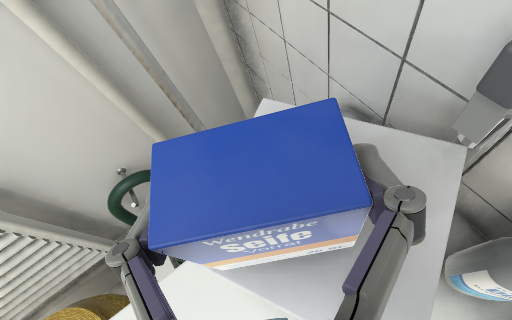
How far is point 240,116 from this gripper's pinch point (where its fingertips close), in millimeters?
865

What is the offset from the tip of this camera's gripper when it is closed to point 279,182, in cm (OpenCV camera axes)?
(0.7, -0.4, -2.9)

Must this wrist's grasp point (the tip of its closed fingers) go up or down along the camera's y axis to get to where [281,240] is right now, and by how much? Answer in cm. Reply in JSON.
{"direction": "down", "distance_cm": 2.1}

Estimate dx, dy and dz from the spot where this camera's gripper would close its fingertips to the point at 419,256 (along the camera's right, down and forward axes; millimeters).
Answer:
(96, 45, 40)

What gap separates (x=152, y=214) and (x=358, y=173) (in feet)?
0.247

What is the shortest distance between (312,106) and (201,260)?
3.33 inches

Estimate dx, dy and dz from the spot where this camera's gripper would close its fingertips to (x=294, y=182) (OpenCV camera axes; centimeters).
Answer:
(1.2, -0.4, -3.0)

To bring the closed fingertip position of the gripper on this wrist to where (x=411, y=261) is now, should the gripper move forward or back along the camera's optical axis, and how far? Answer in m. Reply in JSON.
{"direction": "forward", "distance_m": 0.040}

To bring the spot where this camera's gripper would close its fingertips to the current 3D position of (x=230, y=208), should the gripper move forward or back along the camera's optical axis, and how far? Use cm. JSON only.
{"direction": "back", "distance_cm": 2.9}

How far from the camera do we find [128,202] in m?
0.956

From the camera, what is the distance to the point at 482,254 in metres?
0.257

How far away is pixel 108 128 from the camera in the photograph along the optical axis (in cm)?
70.8

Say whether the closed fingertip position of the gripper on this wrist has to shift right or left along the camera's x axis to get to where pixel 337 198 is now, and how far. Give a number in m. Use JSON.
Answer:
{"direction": "right", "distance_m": 0.025}

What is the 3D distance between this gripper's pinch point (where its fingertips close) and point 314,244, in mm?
39

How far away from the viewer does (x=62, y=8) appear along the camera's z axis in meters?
0.487

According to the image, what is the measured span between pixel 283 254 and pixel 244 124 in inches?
2.96

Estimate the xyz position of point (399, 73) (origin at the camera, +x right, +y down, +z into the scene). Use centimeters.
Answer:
(15.7, -9.5, 31.1)

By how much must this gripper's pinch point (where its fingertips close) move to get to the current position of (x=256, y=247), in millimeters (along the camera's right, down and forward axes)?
(-1, 26, -6)

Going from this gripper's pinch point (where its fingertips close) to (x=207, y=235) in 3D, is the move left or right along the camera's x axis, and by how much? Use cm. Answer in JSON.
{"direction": "left", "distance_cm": 1.8}

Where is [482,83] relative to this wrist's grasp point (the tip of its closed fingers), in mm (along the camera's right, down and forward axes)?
(112, -50, 13)
